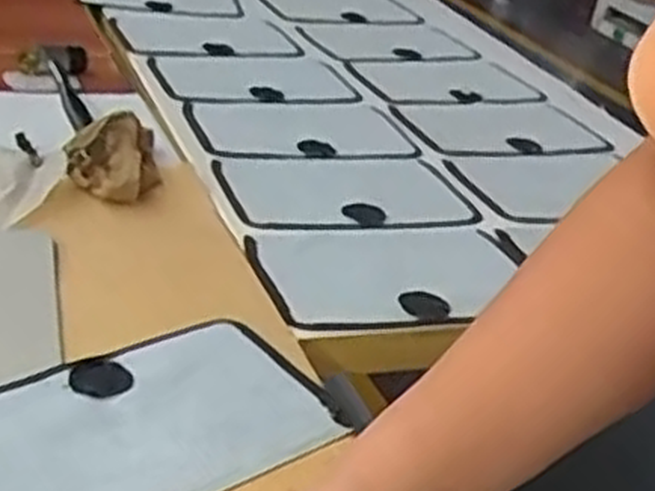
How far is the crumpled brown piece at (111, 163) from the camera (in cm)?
81.2
